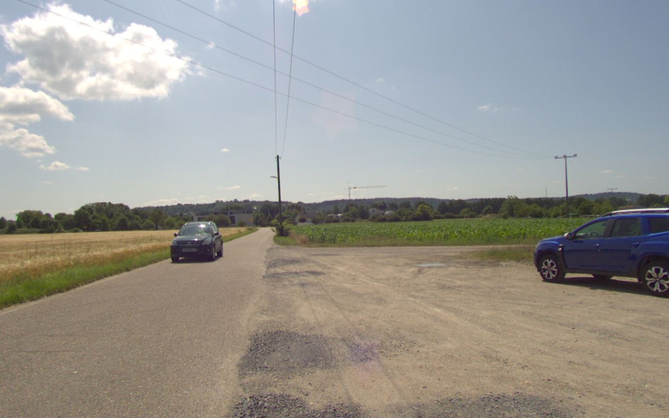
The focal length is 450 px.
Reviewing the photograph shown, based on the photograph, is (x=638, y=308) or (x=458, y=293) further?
(x=458, y=293)

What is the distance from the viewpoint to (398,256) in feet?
63.6

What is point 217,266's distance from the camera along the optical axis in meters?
16.4

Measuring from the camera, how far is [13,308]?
26.6ft

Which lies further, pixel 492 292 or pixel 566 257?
pixel 566 257

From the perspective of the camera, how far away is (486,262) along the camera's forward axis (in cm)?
1595

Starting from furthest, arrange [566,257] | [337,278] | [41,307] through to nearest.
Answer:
[337,278], [566,257], [41,307]

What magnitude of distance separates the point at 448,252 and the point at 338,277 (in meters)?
9.39

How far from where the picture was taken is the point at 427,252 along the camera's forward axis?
21.4m

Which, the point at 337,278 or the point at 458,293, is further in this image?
the point at 337,278

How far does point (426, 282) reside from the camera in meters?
11.4

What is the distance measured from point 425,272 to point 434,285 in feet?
10.2

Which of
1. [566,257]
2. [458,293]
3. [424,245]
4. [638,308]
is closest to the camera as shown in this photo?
[638,308]

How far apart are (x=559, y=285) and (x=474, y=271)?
10.7 feet

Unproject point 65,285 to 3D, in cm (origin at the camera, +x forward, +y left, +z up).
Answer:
(1034, 642, -178)

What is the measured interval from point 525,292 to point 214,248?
13.2 meters

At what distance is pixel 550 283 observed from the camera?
11.0m

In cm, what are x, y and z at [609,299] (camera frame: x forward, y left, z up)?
(839, -479, -154)

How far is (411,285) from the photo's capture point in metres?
10.8

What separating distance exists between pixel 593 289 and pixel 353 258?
1033 centimetres

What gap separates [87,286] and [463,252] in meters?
15.3

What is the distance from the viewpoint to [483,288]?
10284 millimetres

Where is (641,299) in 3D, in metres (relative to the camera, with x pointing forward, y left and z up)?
(8.53, -5.41, -1.57)
